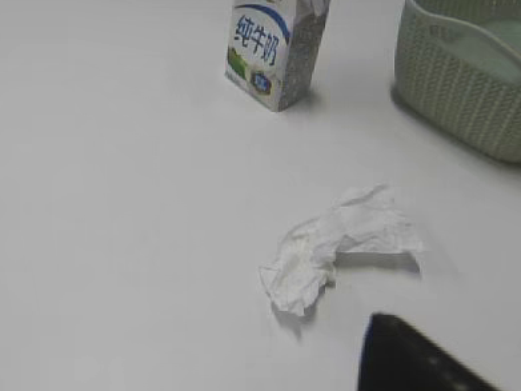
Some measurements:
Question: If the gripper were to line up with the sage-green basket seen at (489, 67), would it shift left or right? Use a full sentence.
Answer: Compared with the jaws, the sage-green basket seen at (489, 67) is off to the right.

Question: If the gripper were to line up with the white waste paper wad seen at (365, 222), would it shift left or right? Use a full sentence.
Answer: Compared with the jaws, the white waste paper wad seen at (365, 222) is off to the right.

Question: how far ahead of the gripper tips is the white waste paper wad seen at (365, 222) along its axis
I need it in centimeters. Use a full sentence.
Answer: Along where the gripper points, the separation between its tips and the white waste paper wad seen at (365, 222) is 29.6 centimeters.

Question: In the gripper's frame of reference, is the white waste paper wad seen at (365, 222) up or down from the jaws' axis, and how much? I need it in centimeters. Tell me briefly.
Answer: Move the gripper 9.9 centimeters down.

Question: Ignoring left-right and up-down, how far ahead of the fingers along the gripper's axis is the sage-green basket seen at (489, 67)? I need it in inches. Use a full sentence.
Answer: The forward distance from the fingertips along the tool axis to the sage-green basket seen at (489, 67) is 13.6 inches.

